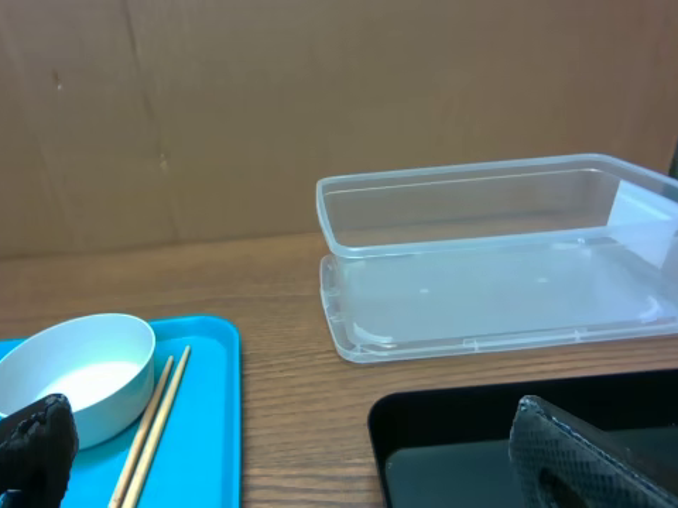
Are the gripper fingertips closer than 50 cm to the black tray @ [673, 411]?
Yes
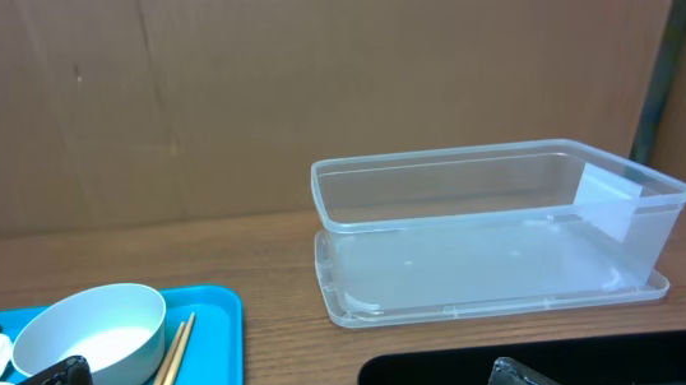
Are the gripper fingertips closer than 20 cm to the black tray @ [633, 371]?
No
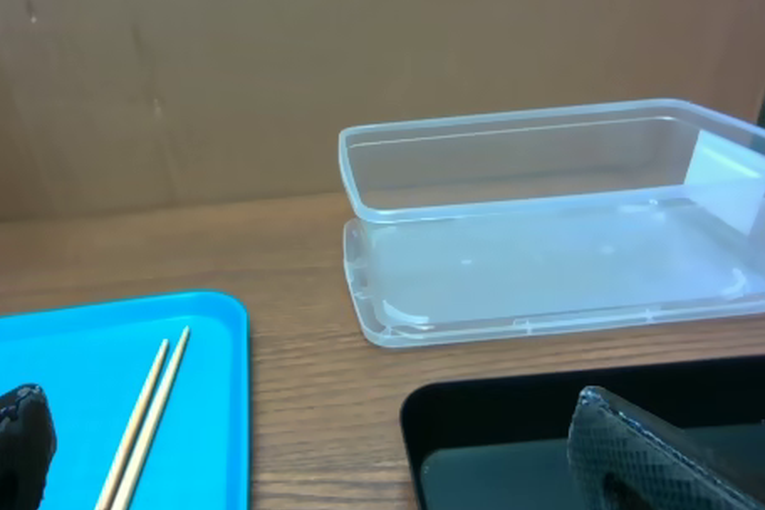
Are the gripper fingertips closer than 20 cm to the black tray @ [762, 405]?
No
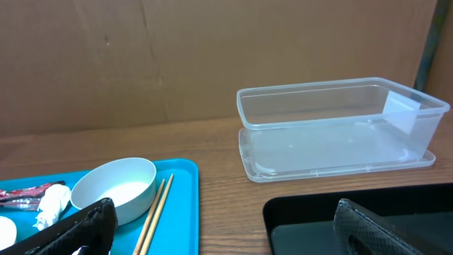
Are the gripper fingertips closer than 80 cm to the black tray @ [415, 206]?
Yes
